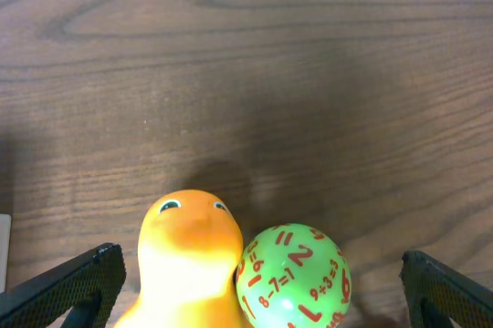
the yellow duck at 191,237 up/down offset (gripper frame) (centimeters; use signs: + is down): 2.8
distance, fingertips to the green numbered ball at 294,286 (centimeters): 5.8
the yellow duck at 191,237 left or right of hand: left
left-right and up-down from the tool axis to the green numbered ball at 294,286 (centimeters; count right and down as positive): [1.7, 4.4]
